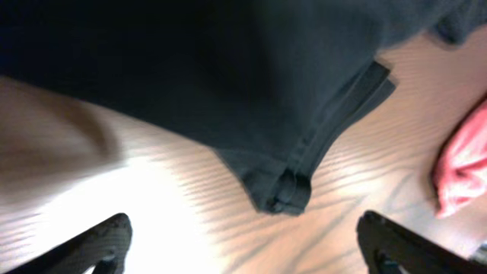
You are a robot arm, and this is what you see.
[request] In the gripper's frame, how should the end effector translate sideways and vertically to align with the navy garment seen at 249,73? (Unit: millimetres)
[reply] Shift 3 millimetres right and 44 millimetres up.
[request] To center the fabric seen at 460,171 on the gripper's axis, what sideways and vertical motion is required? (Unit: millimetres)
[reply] You'd move 276 millimetres right and 105 millimetres down.
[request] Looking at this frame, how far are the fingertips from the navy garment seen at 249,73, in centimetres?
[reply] roughly 8.1 centimetres
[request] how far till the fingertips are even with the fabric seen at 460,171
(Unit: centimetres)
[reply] The fabric seen at 460,171 is 19.2 centimetres ahead.
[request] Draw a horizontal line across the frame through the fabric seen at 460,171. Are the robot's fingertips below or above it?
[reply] In the frame, the robot's fingertips are below the fabric seen at 460,171.
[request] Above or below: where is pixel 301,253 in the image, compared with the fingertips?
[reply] In the image, pixel 301,253 is below the fingertips.
